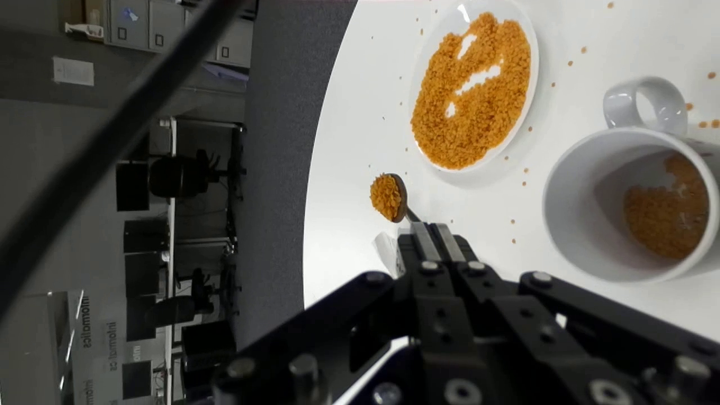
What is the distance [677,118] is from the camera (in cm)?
25.5

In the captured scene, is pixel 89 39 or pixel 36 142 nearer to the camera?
pixel 89 39

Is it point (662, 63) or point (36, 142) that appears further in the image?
point (36, 142)

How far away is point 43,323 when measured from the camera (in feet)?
14.655

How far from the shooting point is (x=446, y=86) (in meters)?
0.459

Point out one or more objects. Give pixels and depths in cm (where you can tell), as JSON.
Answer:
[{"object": "mug", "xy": [584, 208], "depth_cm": 26.3}, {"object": "spoon", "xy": [403, 198]}]

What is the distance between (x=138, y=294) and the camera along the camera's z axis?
15.271 ft

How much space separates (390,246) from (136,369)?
574.0 centimetres

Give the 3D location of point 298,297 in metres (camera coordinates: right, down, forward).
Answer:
(-0.423, 0.728, 2.917)

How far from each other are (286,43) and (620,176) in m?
3.211

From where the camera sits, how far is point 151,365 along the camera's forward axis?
505.6 cm

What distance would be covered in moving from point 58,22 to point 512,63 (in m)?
4.408

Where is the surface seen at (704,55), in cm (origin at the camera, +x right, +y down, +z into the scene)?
(23.5, -9.8, 25.9)

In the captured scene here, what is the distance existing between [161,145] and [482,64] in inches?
176.17

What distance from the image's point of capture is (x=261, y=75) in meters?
3.754

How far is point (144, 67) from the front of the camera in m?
3.769

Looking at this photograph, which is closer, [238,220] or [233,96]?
[233,96]

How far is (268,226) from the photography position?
11.725ft
